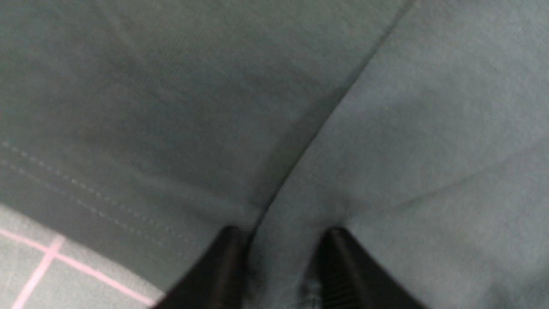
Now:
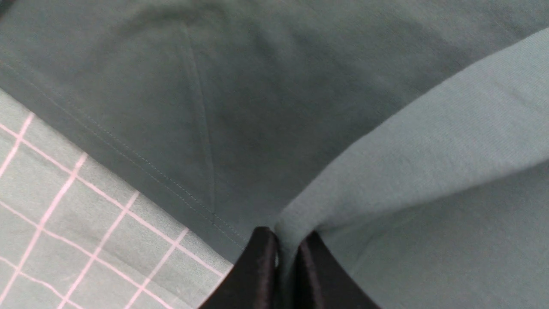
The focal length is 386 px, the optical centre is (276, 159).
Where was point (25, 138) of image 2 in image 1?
out of view
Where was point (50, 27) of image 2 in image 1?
out of view
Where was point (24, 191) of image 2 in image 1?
out of view
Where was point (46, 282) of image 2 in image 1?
out of view
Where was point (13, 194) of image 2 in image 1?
out of view
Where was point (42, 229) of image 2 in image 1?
out of view
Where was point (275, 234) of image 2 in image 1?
on the gripper
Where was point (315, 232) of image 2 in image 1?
on the gripper
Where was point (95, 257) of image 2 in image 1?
out of view
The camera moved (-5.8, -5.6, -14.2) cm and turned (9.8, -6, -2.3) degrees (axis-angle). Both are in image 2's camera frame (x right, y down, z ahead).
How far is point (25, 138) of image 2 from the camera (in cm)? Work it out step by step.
In image 1: out of view, so can't triangulate
Estimated depth ≈ 24.3 cm
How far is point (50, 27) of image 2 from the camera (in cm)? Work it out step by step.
In image 1: out of view, so can't triangulate
Estimated depth ≈ 21.6 cm
